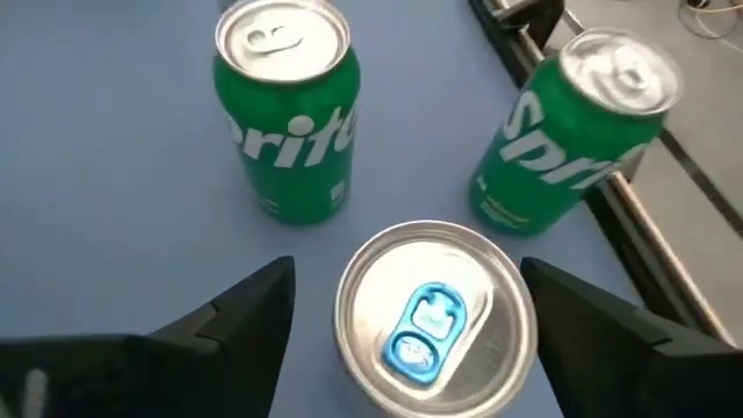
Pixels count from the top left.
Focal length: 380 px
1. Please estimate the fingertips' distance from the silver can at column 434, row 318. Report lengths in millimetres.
19 millimetres
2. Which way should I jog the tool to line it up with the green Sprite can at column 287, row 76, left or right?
Left
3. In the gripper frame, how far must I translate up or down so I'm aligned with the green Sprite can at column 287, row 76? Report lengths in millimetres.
54 millimetres up
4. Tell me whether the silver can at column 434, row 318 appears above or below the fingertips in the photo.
Below
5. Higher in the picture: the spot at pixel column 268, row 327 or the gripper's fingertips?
The gripper's fingertips
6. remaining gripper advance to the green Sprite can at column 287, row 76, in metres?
0.054 metres
